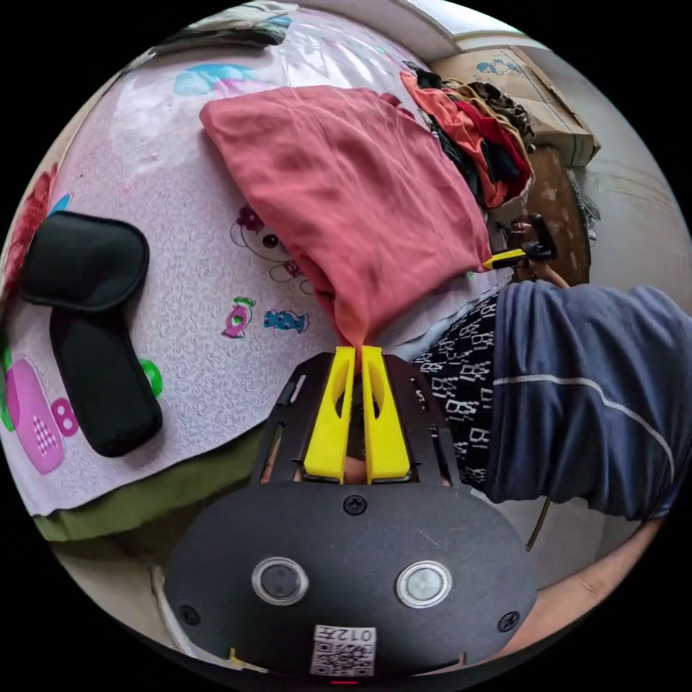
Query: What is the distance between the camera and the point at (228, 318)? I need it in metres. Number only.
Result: 0.190
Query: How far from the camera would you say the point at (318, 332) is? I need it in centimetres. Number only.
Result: 25.6
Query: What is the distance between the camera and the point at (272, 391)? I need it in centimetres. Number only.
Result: 22.6
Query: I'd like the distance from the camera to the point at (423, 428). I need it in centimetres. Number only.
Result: 7.5
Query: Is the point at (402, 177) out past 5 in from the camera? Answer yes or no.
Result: Yes
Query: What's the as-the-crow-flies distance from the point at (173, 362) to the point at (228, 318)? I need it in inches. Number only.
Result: 2.9
